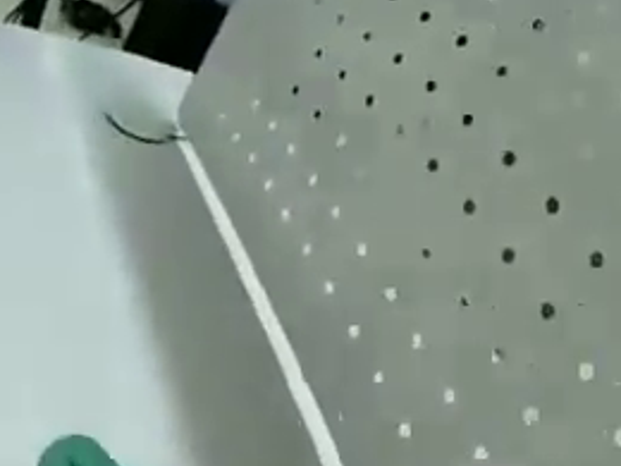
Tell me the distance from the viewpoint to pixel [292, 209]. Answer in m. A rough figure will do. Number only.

0.27

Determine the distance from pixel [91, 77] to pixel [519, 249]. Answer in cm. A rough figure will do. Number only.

36

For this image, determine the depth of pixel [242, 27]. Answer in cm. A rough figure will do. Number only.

34

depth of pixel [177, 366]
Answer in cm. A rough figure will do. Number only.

21

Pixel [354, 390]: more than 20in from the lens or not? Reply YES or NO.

NO

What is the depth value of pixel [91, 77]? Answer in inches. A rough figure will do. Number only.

15

